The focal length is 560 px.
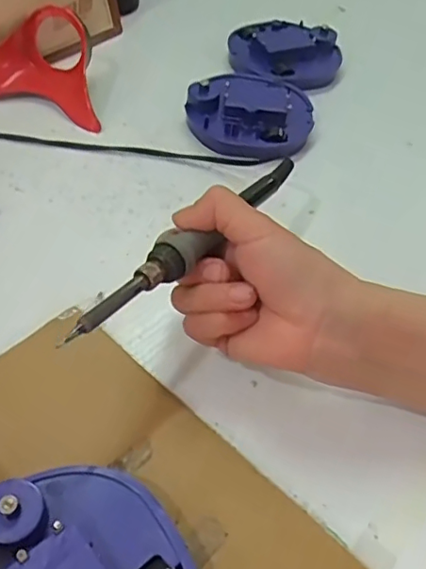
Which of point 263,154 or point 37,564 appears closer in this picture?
point 37,564

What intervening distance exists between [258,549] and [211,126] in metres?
0.327

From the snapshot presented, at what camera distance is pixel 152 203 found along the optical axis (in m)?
0.421

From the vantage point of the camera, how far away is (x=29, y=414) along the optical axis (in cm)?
30.2

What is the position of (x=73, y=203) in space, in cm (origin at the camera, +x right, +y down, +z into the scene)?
(-10.4, -6.0, 41.6)

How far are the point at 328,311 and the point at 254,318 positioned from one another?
4.2cm

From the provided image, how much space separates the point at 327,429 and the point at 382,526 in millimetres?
56

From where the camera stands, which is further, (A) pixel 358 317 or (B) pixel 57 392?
(B) pixel 57 392

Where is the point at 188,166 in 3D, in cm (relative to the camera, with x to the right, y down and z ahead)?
(-2.0, -9.5, 45.3)

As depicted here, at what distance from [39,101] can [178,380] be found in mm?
298

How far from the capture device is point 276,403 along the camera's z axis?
0.326 meters

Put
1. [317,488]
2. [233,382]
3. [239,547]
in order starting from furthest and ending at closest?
[233,382] > [317,488] > [239,547]

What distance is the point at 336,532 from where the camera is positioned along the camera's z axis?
28.1cm

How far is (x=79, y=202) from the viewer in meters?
0.418

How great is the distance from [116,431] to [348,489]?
0.127 metres

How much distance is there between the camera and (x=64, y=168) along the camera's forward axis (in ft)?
1.451

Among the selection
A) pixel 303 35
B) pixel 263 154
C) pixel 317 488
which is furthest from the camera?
pixel 303 35

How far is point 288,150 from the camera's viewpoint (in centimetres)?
46.5

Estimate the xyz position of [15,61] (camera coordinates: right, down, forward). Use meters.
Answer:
(-0.181, -0.204, 0.512)

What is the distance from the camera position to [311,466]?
30.4 centimetres

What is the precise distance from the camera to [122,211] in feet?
1.363

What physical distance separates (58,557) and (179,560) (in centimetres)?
5.2
